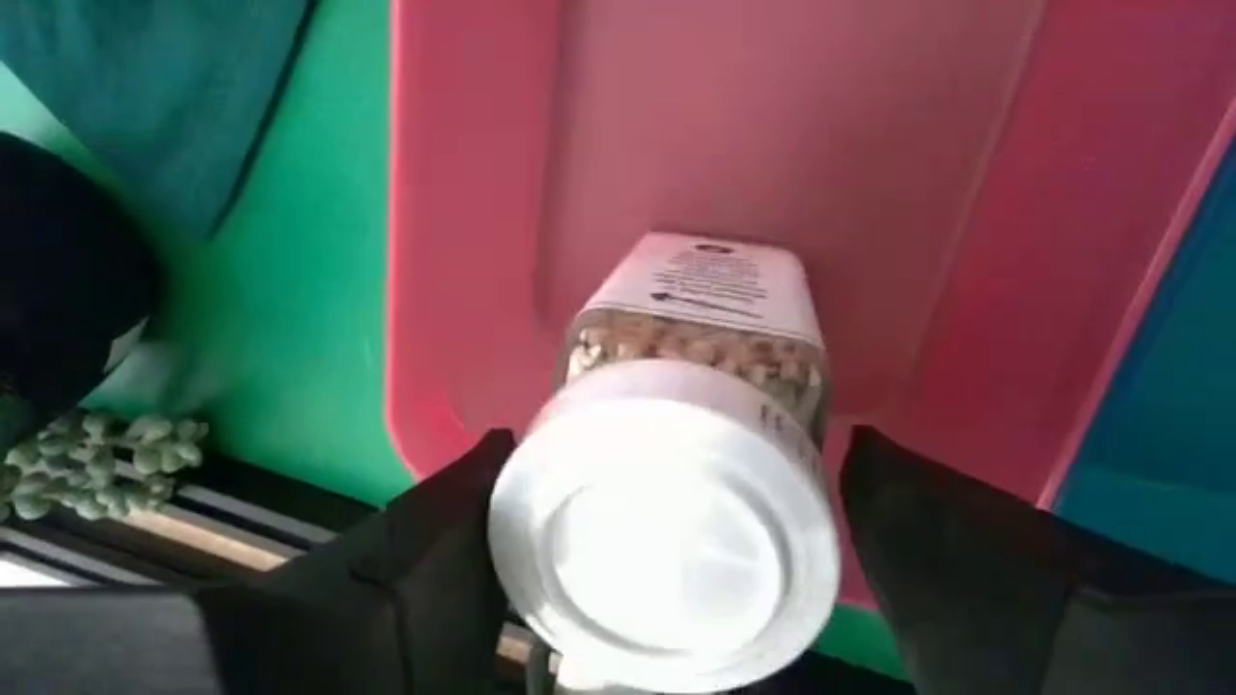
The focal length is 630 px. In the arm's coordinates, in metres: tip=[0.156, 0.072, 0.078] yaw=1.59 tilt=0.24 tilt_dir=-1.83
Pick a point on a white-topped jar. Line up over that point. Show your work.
White-topped jar: pixel (674, 512)
Spot straight below the gripper: (681, 462)
Offset right in the image ≈ 0.004 m
Offset up in the image ≈ 0.009 m (measured parallel to the ground, though from here the point appears below the landing spot)
Image right, in the arm's axes = (cos(yaw), sin(yaw)) = (cos(1.59), sin(1.59)) = (-0.019, 1.000)
Image up, in the arm's axes = (-sin(yaw), cos(yaw)) = (-1.000, -0.019)
Move = offset right × image right + offset up × image up = 0.004 × (-0.019, 1.000) + 0.009 × (-1.000, -0.019) = (-0.009, 0.004) m
New position = tip + move = (0.156, 0.072) + (-0.009, 0.004) = (0.147, 0.076) m
Distance to move = √((-0.009)² + 0.004²) = 0.010 m
Lined up already (within 0.02 m)? 0.010 < 0.02, so yes
